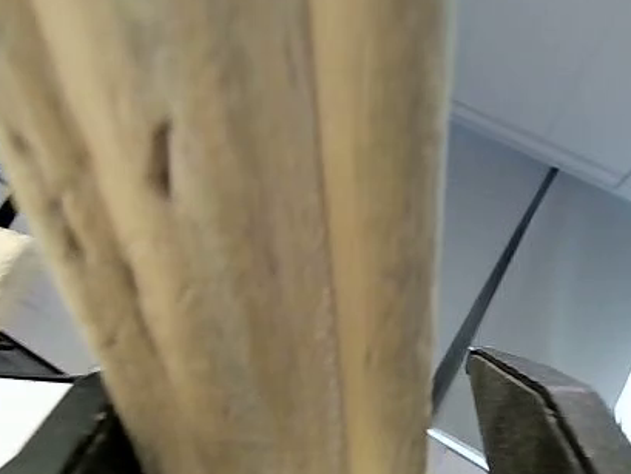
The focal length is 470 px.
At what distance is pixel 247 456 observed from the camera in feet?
0.204

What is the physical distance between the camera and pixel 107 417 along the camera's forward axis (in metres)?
0.061

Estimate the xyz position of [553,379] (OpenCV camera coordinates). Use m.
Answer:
(0.039, 0.023, 0.071)

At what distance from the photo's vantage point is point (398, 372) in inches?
2.49

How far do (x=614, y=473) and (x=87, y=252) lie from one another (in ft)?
0.227

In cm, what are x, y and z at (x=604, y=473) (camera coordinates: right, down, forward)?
(3.5, 2.9, 5.1)

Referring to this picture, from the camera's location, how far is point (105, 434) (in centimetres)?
6.0

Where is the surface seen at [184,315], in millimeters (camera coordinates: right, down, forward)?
(-16, 10, 57)

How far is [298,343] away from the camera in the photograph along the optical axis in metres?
0.059

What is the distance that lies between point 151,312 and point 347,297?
0.024 m

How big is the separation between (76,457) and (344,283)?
0.040 meters

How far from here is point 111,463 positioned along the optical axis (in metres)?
0.059

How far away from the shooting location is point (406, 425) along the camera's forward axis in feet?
0.217

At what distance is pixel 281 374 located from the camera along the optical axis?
0.195 feet

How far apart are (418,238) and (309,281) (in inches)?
0.60

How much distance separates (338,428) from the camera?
63 mm

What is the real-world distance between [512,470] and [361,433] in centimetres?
2.7

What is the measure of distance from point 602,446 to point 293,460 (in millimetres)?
42
